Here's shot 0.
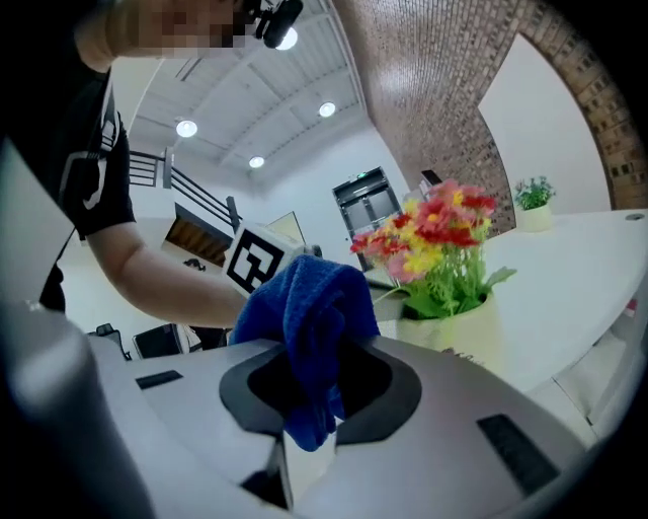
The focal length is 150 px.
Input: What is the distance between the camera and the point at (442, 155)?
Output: 6.1 ft
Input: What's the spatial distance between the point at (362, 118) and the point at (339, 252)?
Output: 17.0 ft
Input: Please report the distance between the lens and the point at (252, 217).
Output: 18.0 ft
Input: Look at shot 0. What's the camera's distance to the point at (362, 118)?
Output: 14.8 ft
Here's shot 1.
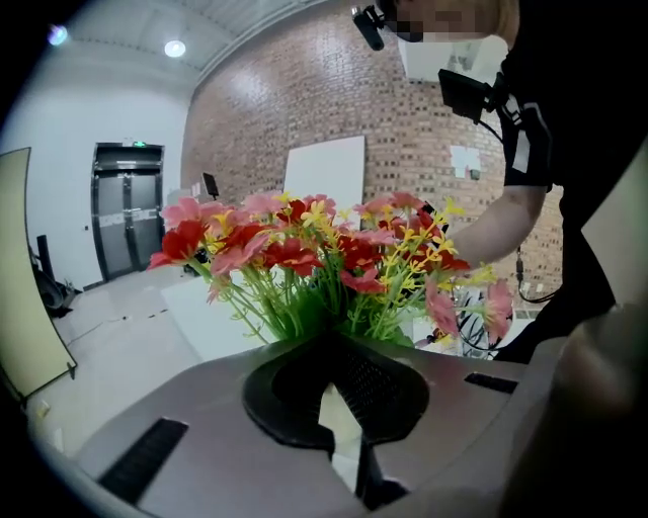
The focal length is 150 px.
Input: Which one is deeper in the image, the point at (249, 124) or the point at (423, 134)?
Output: the point at (249, 124)
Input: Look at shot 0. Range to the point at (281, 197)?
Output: 19.3 ft
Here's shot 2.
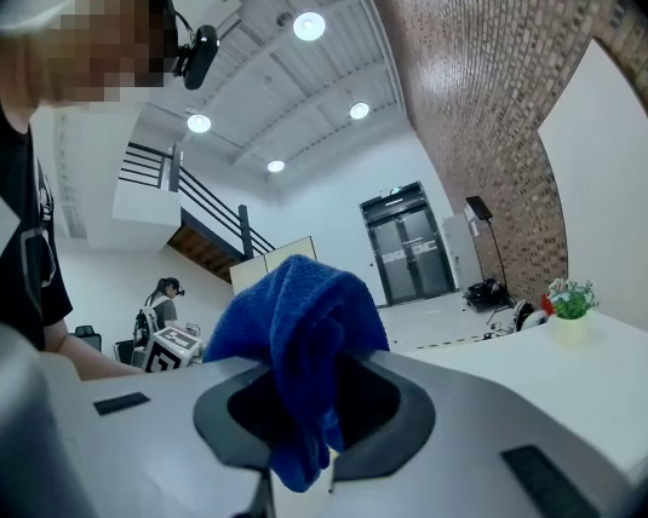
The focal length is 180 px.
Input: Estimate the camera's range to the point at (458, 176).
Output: 9.8 ft
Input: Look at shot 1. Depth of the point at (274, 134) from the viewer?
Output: 5.5 ft
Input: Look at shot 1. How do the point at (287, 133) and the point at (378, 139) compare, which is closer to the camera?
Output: the point at (378, 139)
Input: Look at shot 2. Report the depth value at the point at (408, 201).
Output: 16.0 ft
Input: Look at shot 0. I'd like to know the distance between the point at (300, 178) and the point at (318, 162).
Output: 3.0 ft
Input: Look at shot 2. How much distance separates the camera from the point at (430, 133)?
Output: 11.2 ft
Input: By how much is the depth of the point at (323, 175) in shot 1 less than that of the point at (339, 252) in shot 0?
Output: 13.2 ft
